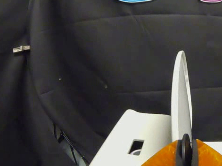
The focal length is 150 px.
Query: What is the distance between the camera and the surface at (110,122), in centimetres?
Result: Somewhere near 98.2 cm.
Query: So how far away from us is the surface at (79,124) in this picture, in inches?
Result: Roughly 42.6 in from the viewpoint.
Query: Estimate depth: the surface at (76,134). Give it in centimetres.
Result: Maybe 112.5 cm.
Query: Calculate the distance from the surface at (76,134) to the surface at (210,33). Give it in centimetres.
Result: ~118.9 cm
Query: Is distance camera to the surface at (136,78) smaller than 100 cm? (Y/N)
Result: Y
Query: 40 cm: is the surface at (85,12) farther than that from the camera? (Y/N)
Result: Y
